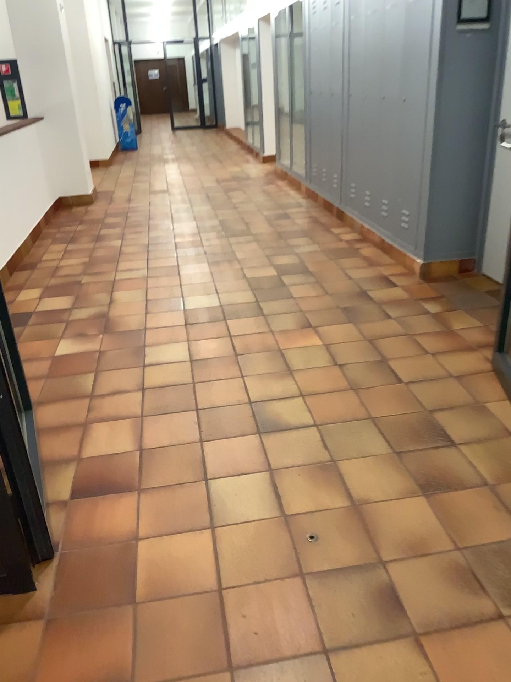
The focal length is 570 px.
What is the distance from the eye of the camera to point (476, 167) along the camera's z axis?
3809 mm

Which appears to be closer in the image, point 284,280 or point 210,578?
point 210,578

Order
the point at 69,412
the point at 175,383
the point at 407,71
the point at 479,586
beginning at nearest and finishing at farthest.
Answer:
the point at 479,586 < the point at 69,412 < the point at 175,383 < the point at 407,71

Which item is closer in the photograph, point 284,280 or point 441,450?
point 441,450

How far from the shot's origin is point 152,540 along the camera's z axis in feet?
6.07

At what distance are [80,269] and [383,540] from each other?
3501 mm

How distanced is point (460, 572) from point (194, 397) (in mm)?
1390

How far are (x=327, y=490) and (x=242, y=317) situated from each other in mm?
1666

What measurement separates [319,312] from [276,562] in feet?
6.62

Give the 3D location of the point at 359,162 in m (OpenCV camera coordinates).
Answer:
(0.90, -1.47, 4.88)

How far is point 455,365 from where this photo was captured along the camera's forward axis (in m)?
2.83

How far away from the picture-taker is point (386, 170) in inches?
175

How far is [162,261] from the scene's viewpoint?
4.64 meters

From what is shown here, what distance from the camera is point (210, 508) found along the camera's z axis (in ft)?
6.47

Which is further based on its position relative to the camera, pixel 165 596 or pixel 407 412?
pixel 407 412

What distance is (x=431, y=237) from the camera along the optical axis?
3898 mm

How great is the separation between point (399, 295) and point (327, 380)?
125 centimetres

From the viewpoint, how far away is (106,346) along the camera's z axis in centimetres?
321

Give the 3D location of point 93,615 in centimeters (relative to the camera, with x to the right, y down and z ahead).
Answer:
(-45, 79, 160)

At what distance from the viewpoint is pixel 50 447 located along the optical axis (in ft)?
7.75

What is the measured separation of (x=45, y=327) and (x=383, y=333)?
2.04 meters

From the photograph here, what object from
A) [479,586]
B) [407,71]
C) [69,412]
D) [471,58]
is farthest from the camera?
[407,71]

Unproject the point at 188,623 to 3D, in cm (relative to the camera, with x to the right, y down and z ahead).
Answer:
(-18, 80, 157)
